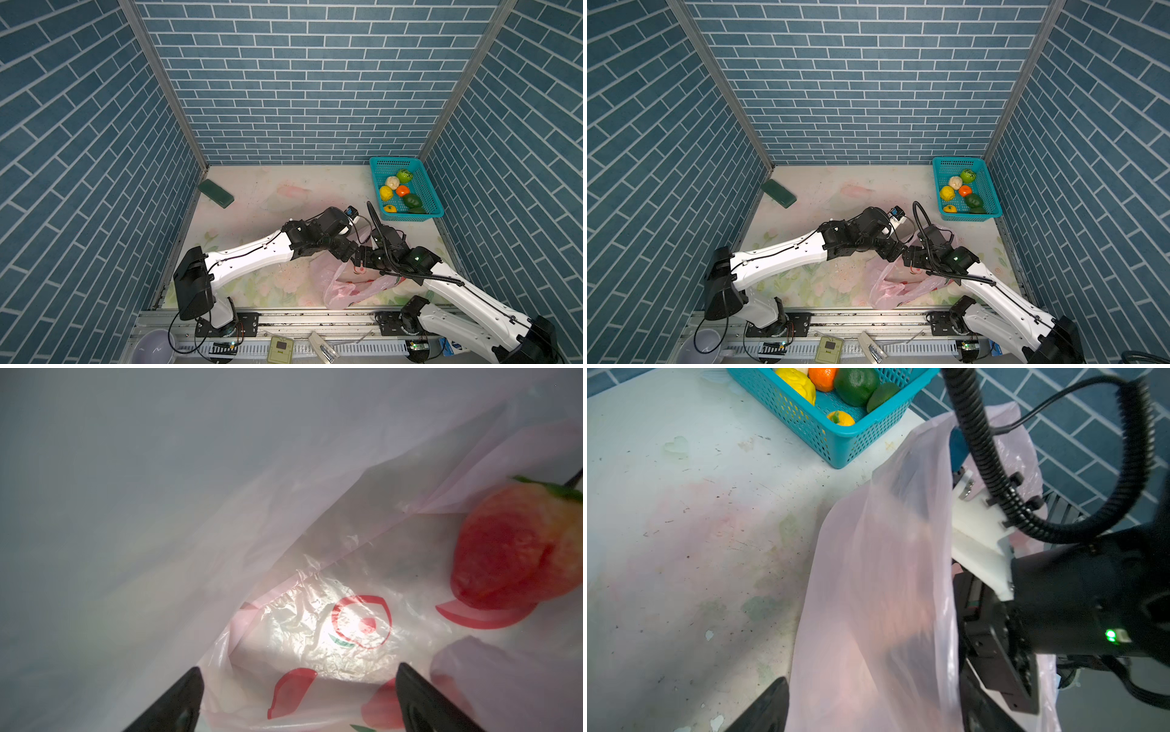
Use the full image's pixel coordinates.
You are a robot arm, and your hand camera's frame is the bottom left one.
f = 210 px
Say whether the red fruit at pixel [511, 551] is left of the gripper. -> No
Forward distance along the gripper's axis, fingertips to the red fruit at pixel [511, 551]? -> 57 mm in the pointing direction.
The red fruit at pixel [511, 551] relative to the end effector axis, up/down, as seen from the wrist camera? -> I'd say 32 mm up.
